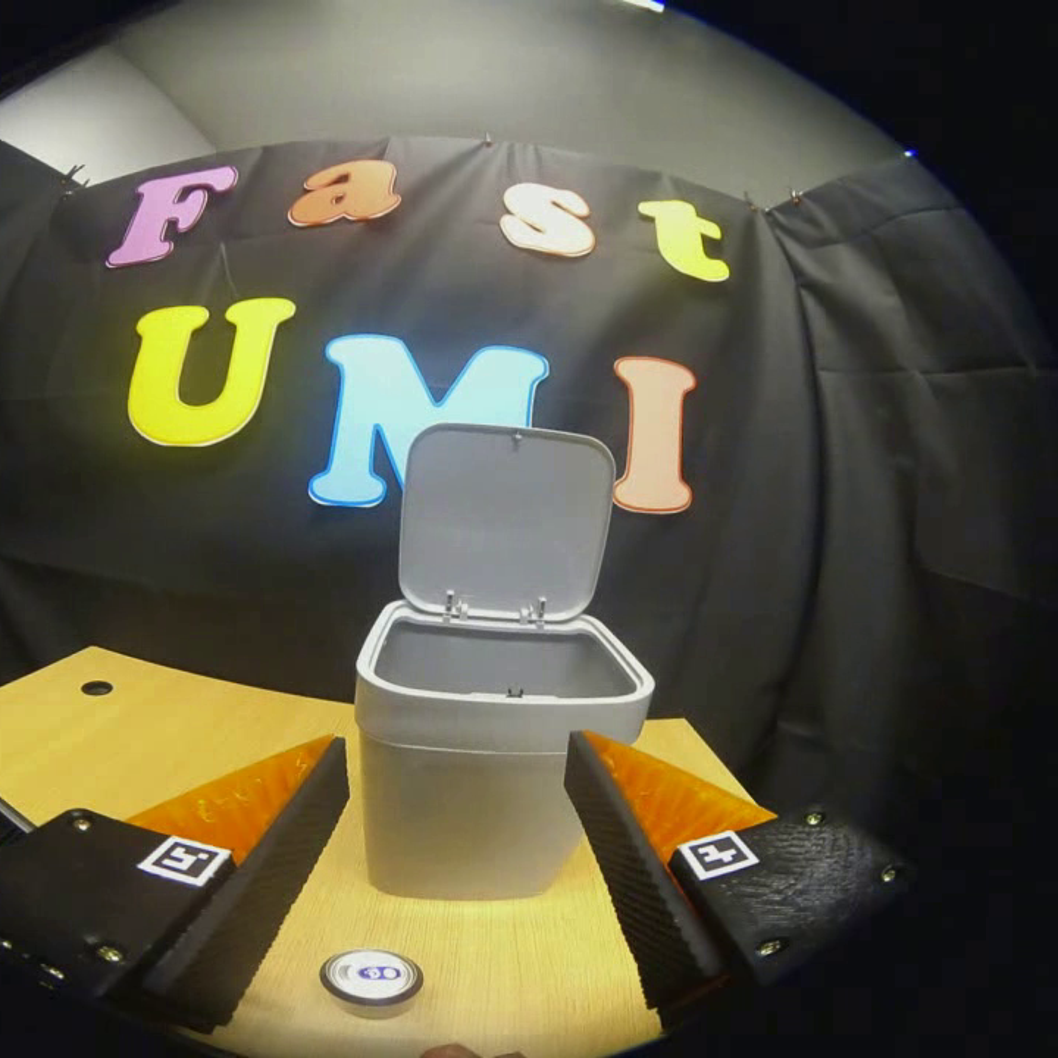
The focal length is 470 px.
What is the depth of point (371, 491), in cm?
67.5
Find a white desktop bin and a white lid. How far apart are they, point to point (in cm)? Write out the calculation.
White desktop bin: at (494, 673), depth ≈ 44.2 cm
White lid: at (507, 501), depth ≈ 40.9 cm
Gap across the image ≈ 18.7 cm
Depth gap = 44.2 - 40.9 = 3.3 cm
Distance = √(gap across the image² + depth gap²) = √(18.7² + 3.3²) = 19.0 cm
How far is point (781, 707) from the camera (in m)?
0.763
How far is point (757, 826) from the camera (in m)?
0.065
